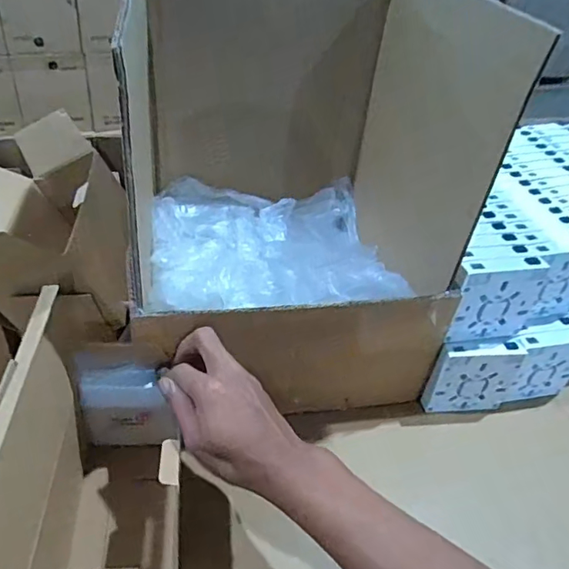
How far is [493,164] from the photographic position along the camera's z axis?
0.437 m

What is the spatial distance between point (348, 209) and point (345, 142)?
88 millimetres

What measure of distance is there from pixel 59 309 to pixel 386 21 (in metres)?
0.477

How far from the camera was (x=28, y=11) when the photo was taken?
7.067 ft

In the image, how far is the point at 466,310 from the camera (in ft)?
1.709

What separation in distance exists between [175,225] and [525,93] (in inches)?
14.59

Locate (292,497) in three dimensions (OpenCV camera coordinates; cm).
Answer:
(0.6, 14.8, 35.3)

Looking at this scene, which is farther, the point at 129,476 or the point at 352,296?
the point at 352,296

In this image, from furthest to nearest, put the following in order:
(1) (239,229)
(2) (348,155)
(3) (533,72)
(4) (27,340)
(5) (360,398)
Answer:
1. (2) (348,155)
2. (1) (239,229)
3. (5) (360,398)
4. (3) (533,72)
5. (4) (27,340)

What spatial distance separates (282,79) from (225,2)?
10.7 cm

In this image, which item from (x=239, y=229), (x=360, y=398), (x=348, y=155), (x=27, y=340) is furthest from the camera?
(x=348, y=155)

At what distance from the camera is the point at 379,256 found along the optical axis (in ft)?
2.157

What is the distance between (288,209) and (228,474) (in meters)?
0.374

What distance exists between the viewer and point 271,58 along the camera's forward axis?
62.5 centimetres

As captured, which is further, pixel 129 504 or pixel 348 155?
pixel 348 155

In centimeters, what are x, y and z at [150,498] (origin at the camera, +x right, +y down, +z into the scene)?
(-12.1, 19.3, 45.0)

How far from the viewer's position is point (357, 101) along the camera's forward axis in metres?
0.672

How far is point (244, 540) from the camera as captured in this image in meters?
0.433

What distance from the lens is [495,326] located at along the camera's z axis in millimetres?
546

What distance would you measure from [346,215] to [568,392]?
1.144 feet

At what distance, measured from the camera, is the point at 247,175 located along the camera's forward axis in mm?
718

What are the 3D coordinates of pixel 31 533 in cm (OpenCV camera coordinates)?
(-16.4, 16.2, 31.6)

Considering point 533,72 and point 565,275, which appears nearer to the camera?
point 533,72
